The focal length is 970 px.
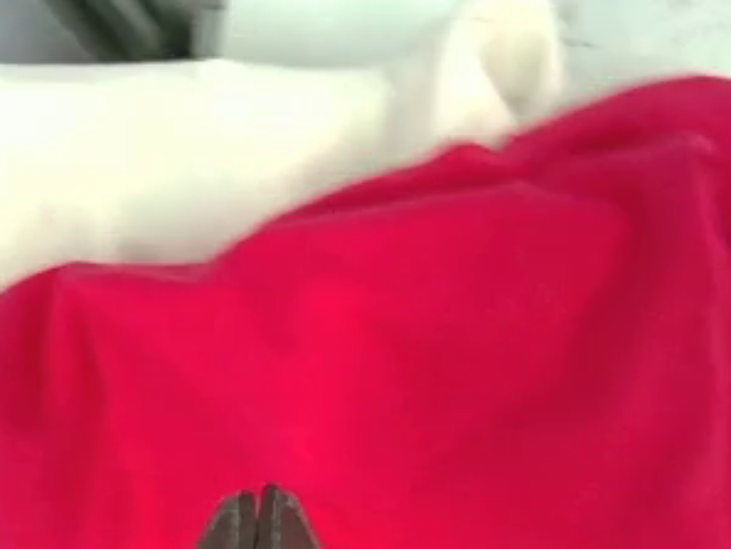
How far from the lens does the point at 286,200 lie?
0.880 feet

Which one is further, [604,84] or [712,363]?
[604,84]

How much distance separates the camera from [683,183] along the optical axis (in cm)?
23.0

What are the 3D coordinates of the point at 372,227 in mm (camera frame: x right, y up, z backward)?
(1, 11, -233)

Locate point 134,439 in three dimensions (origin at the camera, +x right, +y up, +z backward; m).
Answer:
(-0.056, -0.040, -0.226)

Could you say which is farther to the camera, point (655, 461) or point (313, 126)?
point (313, 126)

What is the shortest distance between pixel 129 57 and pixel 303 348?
0.705 ft

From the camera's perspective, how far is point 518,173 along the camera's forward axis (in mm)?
246

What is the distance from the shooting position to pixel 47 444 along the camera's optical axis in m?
0.225

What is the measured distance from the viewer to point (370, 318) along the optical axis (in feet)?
0.763

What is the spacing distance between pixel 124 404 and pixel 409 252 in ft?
0.253

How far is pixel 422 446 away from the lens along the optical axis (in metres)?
0.233

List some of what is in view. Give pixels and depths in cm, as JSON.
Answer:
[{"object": "white t-shirt", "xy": [111, 146], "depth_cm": 25.9}]

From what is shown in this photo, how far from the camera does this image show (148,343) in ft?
0.738

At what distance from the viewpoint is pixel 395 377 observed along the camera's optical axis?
234 mm

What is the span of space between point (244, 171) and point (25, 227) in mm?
61

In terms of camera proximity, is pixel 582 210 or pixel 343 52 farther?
pixel 343 52

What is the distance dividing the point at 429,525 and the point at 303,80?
127 mm
